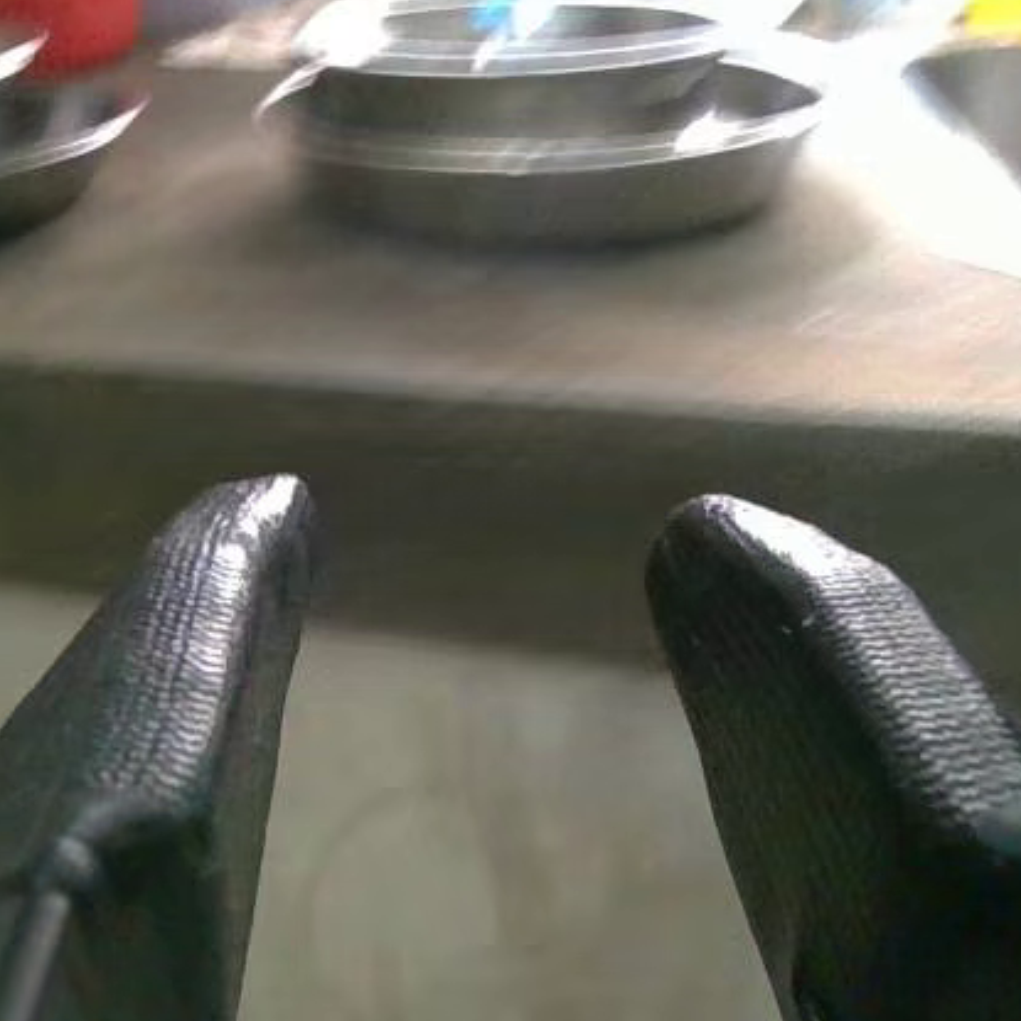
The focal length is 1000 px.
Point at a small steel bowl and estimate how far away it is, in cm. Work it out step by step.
Position in the image: (635, 75)
Edges: (319, 73), (724, 44)
Apparent size = sqrt((724 - 319)^2 + (73 - 44)^2) = 406 px
True size: about 12.3 cm
Distance from the camera = focal length * true size / apparent size = 1000 * 12.3 / 406 = 30.3 cm
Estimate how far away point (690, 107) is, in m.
0.308
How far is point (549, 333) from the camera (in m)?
0.239
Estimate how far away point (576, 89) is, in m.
0.281
